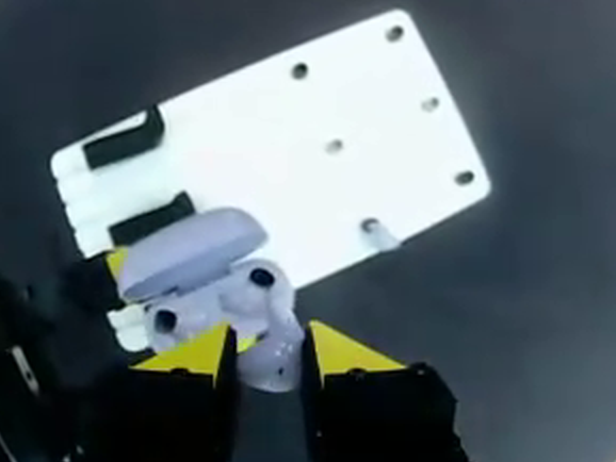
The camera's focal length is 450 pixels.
Question: Can you see whether the open case at pixel 199,273 or the spot at 401,373 is farther from the camera?
Options: the spot at 401,373 | the open case at pixel 199,273
Answer: the open case at pixel 199,273

Question: From where this photo was taken, how far away is the spot at 299,145?
Options: 79 mm | 157 mm | 310 mm
Answer: 310 mm

Question: Work out how far the spot at 220,239 is from the camera's viewpoint.
Options: 458 mm | 240 mm | 125 mm
Answer: 125 mm

Question: I'm checking: the spot at 250,450 further than 130 mm from the camera?
Options: Yes | No
Answer: Yes

